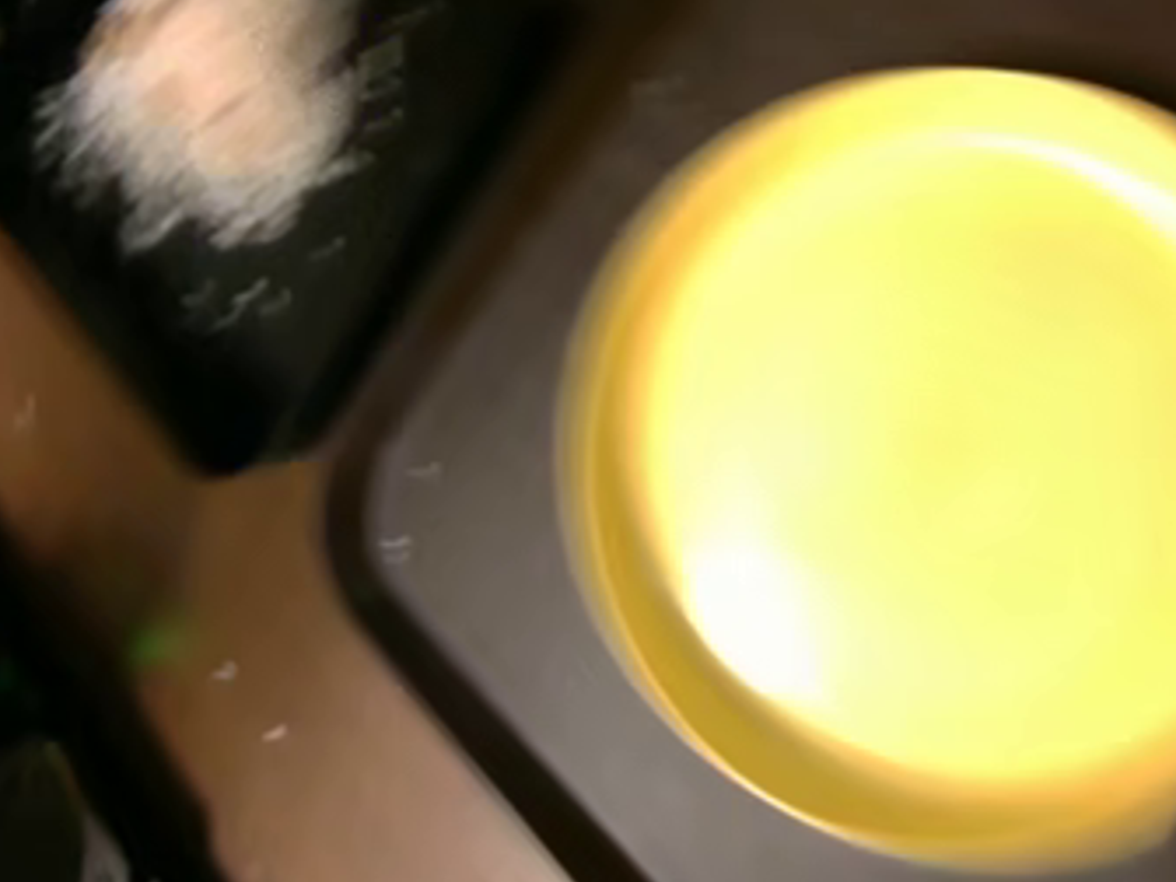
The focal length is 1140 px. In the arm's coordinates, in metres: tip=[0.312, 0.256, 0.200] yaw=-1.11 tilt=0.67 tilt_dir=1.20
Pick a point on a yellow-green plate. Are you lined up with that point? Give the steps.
Yellow-green plate: at (981, 421)
Going straight down, the gripper lands at: (1016, 596)
Gap right in the image ≈ -0.008 m
Gap up in the image ≈ 0.043 m
Image right, in the arm's axes = (cos(yaw), sin(yaw)) = (cos(-1.11), sin(-1.11)) = (0.445, -0.896)
Image up, in the arm's axes = (-sin(yaw), cos(yaw)) = (0.896, 0.445)
Move = gap right × image right + gap up × image up = -0.008 × (0.445, -0.896) + 0.043 × (0.896, 0.445) = (0.035, 0.026) m
Goal = tip + move = (0.312, 0.256) + (0.035, 0.026) = (0.347, 0.282) m
Distance to move = √(0.035² + 0.026²) = 0.044 m
Lined up (within 0.02 m)? 0.044 ≥ 0.02, so no
